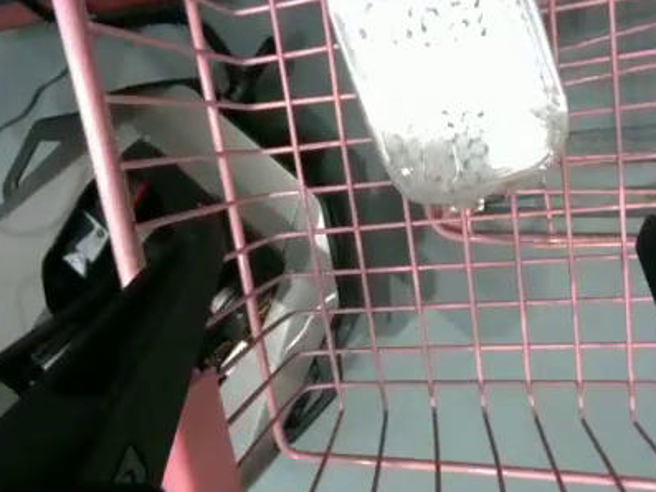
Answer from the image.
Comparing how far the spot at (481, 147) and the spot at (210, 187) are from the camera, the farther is the spot at (210, 187).
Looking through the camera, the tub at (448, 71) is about 18.3 centimetres away.
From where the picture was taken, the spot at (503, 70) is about 17.9 centimetres away.
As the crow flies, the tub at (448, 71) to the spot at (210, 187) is 63.3 centimetres.
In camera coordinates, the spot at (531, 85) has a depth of 17.8 centimetres.
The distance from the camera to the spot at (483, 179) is 18.8 centimetres.
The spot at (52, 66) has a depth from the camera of 107.0 centimetres.
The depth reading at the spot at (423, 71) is 18.6 centimetres.
